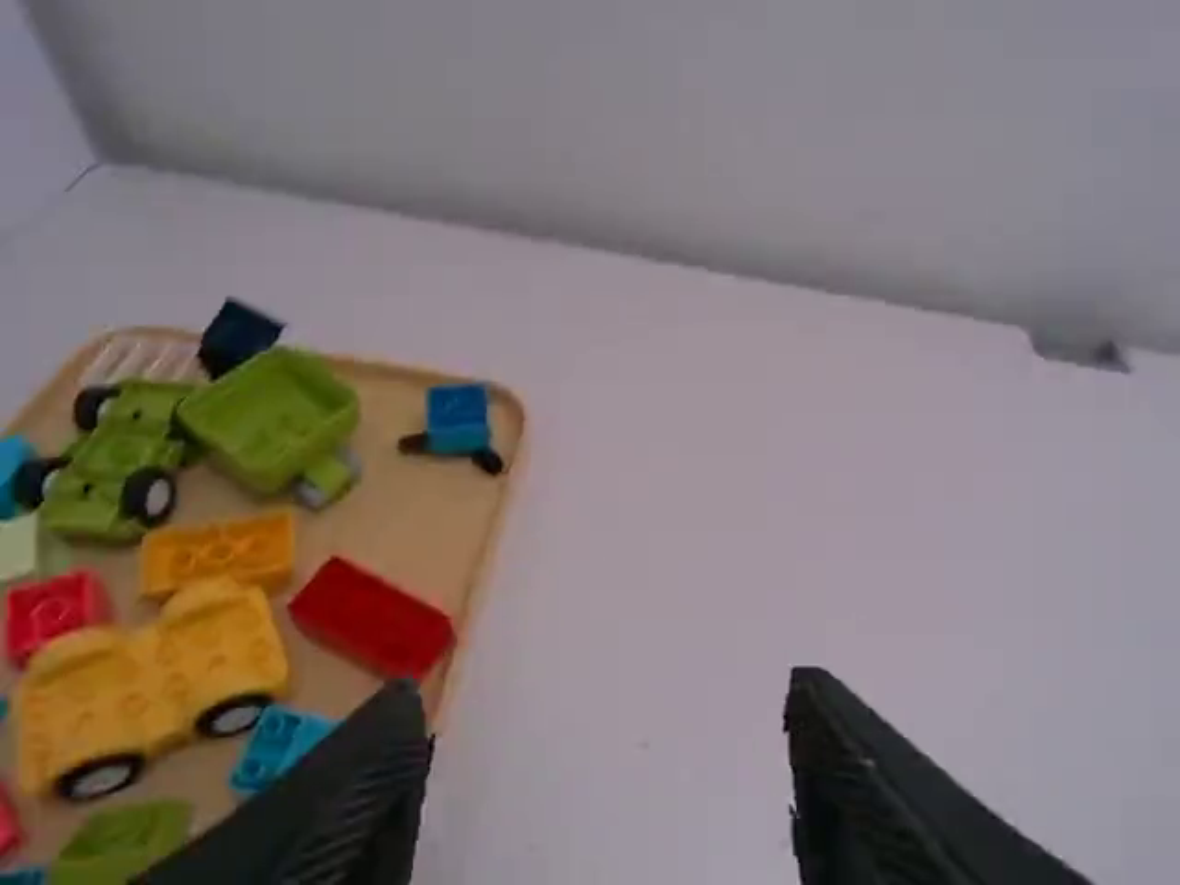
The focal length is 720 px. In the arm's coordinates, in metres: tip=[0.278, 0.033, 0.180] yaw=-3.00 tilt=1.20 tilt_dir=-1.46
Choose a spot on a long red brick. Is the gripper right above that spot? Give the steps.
Long red brick: at (373, 618)
Spot straight below the gripper: below the picture
Offset right in the picture: about -0.088 m
Offset up in the picture: about 0.116 m
Picture right, in the arm's axes = (cos(yaw), sin(yaw)) = (cos(-3.00), sin(-3.00)) = (-0.990, -0.141)
Picture up, in the arm's axes = (-sin(yaw), cos(yaw)) = (0.141, -0.990)
Move = offset right * picture right + offset up * picture up = -0.088 * (-0.990, -0.141) + 0.116 * (0.141, -0.990) = (0.103, -0.102) m
New position = tip + move = (0.278, 0.033) + (0.103, -0.102) = (0.381, -0.069) m
Distance to move = sqrt(0.103^2 + (-0.102)^2) = 0.145 m
Lined up (within 0.02 m)? 0.145 >= 0.02, so no
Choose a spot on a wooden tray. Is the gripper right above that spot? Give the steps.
Wooden tray: at (410, 511)
Spot straight below the gripper: below the picture
Offset right in the picture: about -0.087 m
Offset up in the picture: about 0.188 m
Picture right, in the arm's axes = (cos(yaw), sin(yaw)) = (cos(-3.00), sin(-3.00)) = (-0.990, -0.141)
Picture up, in the arm's axes = (-sin(yaw), cos(yaw)) = (0.141, -0.990)
Move = offset right * picture right + offset up * picture up = -0.087 * (-0.990, -0.141) + 0.188 * (0.141, -0.990) = (0.113, -0.174) m
New position = tip + move = (0.278, 0.033) + (0.113, -0.174) = (0.391, -0.141) m
Distance to move = sqrt(0.113^2 + (-0.174)^2) = 0.207 m
Lined up (within 0.02 m)? 0.207 >= 0.02, so no
